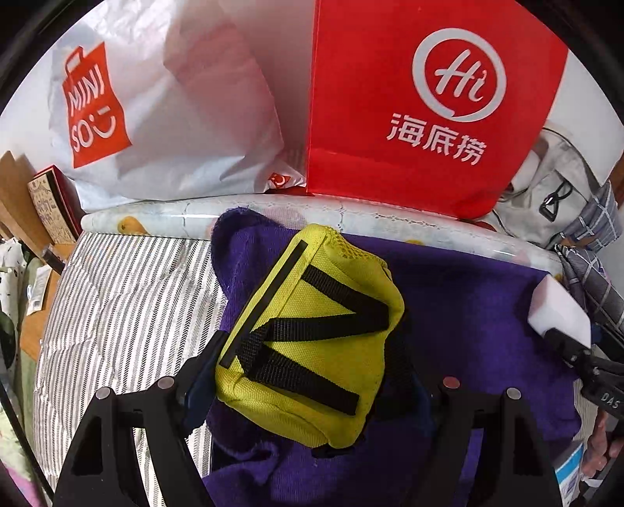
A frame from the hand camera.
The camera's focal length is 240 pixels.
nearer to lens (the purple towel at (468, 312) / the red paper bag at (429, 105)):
the red paper bag
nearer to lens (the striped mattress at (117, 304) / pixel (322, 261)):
pixel (322, 261)
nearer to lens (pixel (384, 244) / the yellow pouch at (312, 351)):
the yellow pouch at (312, 351)
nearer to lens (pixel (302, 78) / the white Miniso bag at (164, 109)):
the white Miniso bag at (164, 109)
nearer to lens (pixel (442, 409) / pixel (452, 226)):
pixel (442, 409)
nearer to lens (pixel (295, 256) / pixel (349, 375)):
pixel (349, 375)
